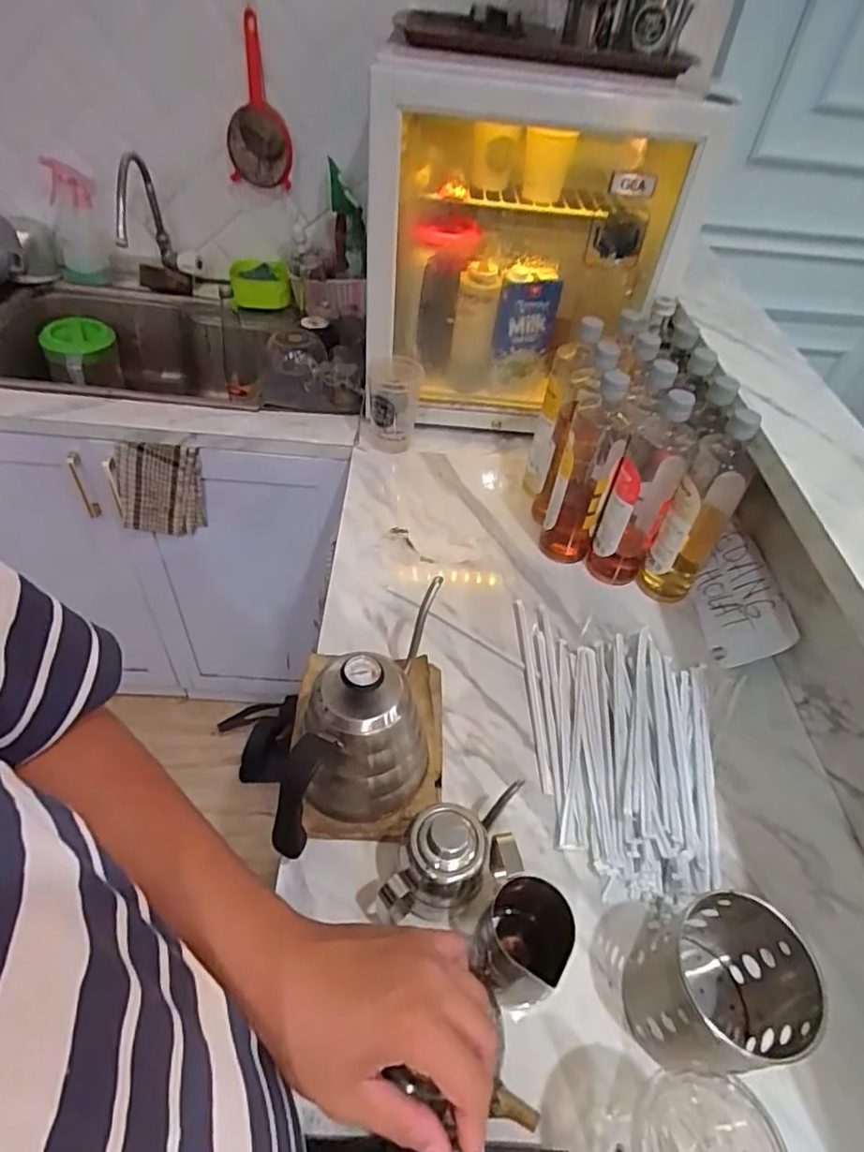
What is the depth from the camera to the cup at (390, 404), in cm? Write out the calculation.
Opposite edges: (400, 355), (383, 451)
Physical span across the line of sight ≈ 15.6 cm
Apparent span = √((400 - 383)² + (451 - 355)²) = 97 px
Focal length ≈ 620 px
Depth = focal length × physical span / apparent span = 620 × 15.6 / 97 = 99.7 cm
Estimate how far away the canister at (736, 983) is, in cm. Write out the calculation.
Opposite edges: (621, 982), (822, 983)
Physical span across the line of sight ≈ 15.4 cm
Apparent span = √((822 - 621)² + (983 - 982)²) = 201 px
Depth = focal length × physical span / apparent span = 620 × 15.4 / 201 = 47.5 cm
